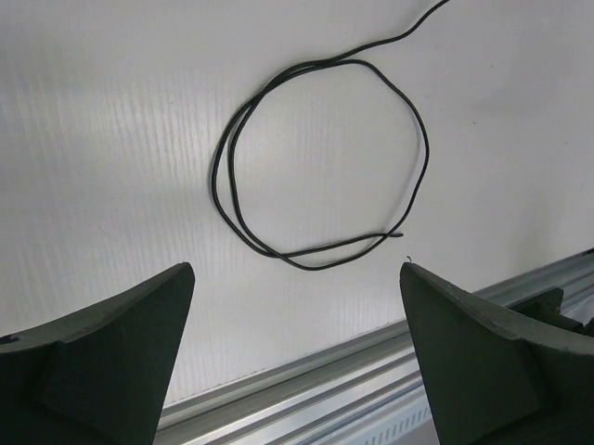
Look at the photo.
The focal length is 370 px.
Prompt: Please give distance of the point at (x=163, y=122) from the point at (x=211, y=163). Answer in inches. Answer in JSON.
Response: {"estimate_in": 1.5}

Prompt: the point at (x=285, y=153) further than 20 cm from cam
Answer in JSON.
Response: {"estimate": true}

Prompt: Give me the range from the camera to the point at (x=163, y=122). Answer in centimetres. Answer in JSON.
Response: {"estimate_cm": 21.5}

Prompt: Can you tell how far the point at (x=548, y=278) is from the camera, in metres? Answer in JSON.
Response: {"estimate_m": 0.561}

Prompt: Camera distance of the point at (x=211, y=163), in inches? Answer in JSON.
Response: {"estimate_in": 9.3}

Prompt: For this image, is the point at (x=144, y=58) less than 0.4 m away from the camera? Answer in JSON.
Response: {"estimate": true}

